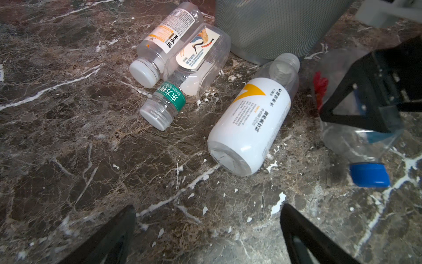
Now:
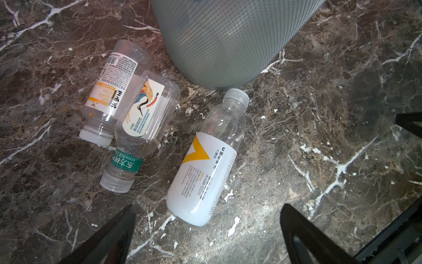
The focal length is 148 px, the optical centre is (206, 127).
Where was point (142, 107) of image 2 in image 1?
[196, 46]
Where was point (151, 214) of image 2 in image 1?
[181, 168]
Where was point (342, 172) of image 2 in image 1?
[412, 167]
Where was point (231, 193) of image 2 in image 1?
[274, 164]
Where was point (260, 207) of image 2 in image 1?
[311, 187]
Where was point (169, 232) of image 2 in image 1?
[199, 193]
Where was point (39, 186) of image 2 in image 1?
[72, 117]
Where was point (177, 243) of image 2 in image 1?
[206, 208]
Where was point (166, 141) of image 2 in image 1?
[206, 100]
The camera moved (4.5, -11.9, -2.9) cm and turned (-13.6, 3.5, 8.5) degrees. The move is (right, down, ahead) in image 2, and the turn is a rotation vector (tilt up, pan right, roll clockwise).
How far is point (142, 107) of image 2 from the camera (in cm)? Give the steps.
Same point in image 1: (196, 46)
Lens distortion: small, but non-square pixels can throw off triangulation
Depth by eye: about 20.3 cm
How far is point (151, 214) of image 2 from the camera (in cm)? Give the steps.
Same point in image 1: (181, 168)
Lens distortion: small, but non-square pixels can throw off triangulation
Depth by eye: about 23.4 cm
